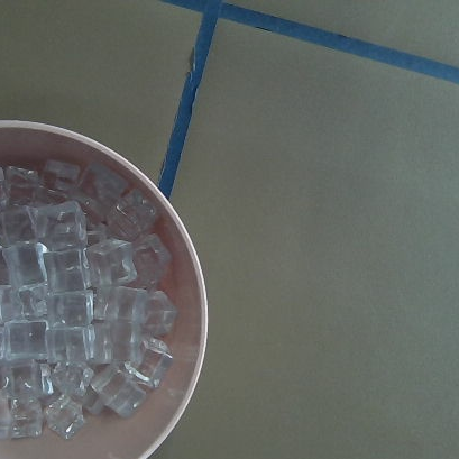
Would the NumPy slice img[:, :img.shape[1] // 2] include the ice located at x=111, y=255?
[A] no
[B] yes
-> B
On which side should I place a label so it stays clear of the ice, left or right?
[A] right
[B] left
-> A
